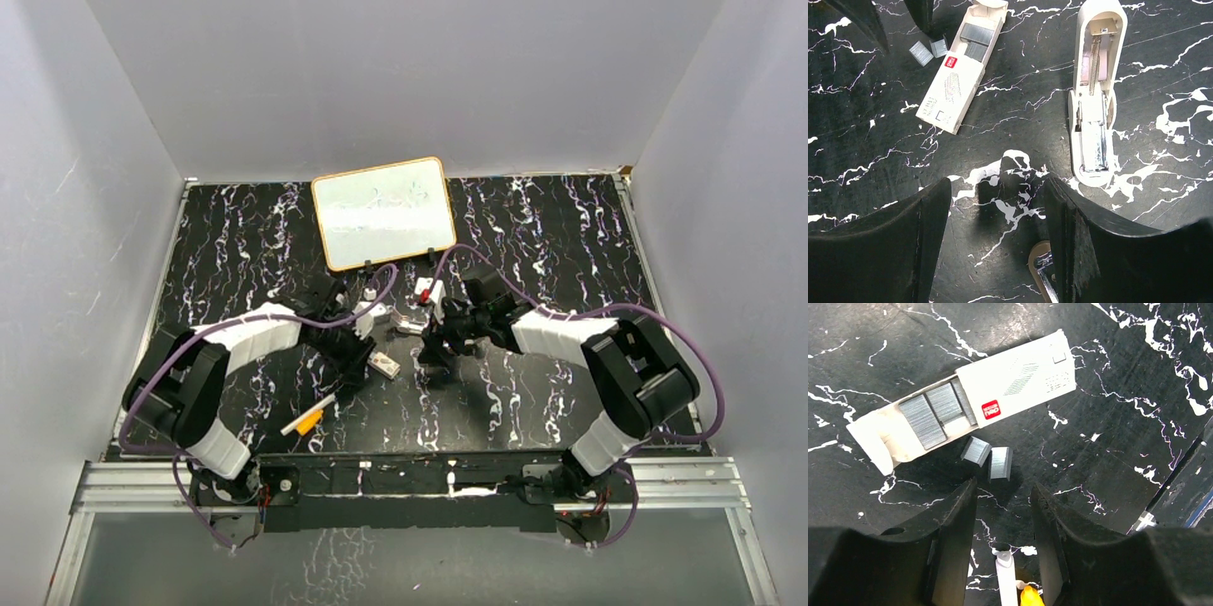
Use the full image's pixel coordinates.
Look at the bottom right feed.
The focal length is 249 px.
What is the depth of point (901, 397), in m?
0.119
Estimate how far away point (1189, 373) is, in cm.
17.8
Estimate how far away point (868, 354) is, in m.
0.109
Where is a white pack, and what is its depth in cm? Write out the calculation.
Pixel: (972, 392)
Edge pixels: (861, 449), (1071, 354)
Size in pixels = √((1071 - 861)² + (449 - 354)²) = 230 px
Real size ≈ 10.8 cm
Distance = focal length × real size / size in pixels = 249 × 10.8 / 230 = 11.7 cm
